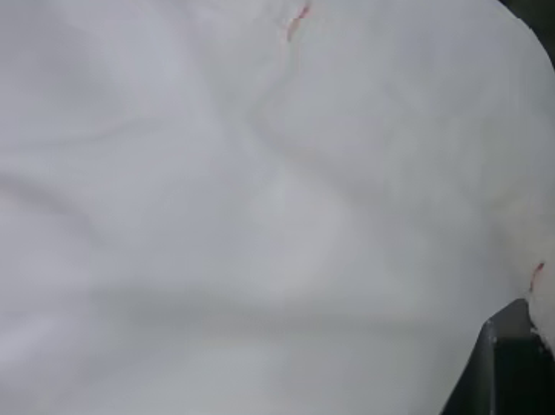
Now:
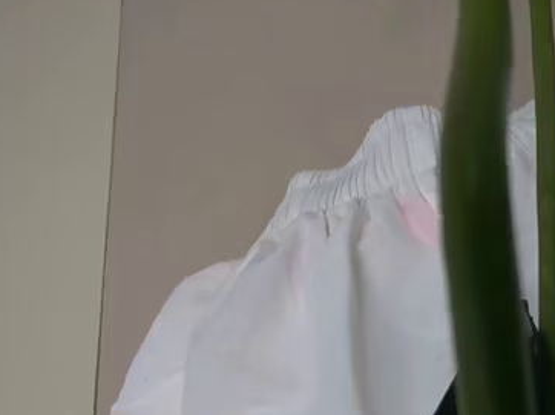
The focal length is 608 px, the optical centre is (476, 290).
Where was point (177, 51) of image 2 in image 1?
out of view
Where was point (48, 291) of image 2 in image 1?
out of view
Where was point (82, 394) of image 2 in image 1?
out of view
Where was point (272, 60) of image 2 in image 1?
out of view
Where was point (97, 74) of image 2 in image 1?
out of view
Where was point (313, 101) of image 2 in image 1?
out of view
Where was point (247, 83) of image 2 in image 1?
out of view
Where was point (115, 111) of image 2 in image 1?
out of view
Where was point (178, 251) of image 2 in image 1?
out of view
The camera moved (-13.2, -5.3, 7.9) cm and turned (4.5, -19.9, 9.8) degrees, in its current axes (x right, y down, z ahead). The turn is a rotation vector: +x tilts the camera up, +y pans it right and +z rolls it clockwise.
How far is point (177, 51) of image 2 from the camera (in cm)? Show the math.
Match in image 1: out of view, so can't triangulate
Depth by eye ≈ 36.7 cm
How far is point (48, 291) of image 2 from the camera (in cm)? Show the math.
Match in image 1: out of view, so can't triangulate
Depth by eye ≈ 33.2 cm
